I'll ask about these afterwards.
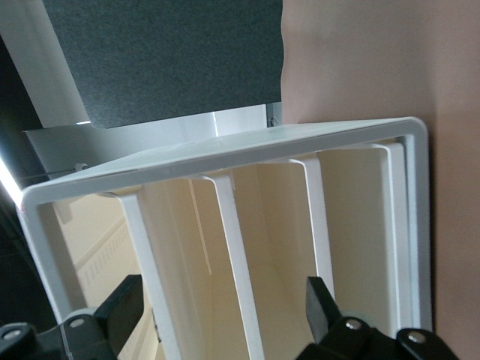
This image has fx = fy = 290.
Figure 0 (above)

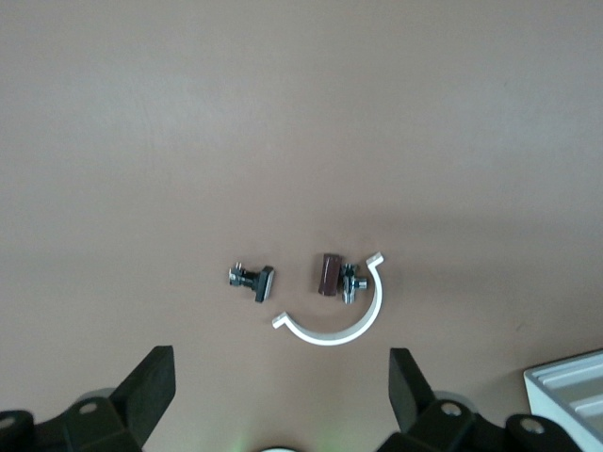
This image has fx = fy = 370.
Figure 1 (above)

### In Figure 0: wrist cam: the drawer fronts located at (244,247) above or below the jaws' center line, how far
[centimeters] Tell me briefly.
0.8 cm up in the tool frame.

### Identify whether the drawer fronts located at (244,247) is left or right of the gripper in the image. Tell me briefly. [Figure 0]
right

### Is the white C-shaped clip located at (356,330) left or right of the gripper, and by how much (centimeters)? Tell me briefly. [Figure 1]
About 9.1 cm right, I think.

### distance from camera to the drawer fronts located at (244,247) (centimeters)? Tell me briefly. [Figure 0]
Looks like 22.1 cm.

